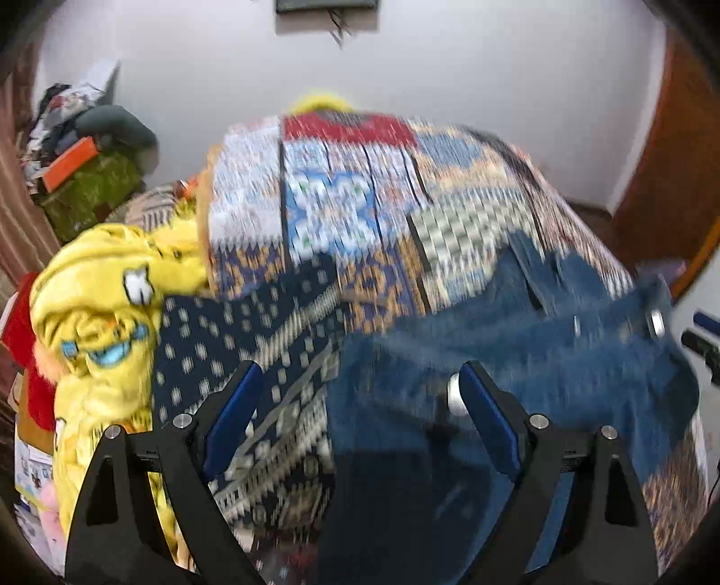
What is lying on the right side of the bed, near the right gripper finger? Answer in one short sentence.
It is a blue denim garment.
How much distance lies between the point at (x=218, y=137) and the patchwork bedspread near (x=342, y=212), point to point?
They're about 42.7 in apart.
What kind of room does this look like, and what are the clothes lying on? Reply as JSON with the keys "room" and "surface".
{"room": "bedroom", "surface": "bed"}
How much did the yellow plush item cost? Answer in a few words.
Can't tell from the photo.
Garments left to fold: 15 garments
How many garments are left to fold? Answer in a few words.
15 garments
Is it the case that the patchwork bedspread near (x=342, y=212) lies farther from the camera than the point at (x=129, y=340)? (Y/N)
Y.
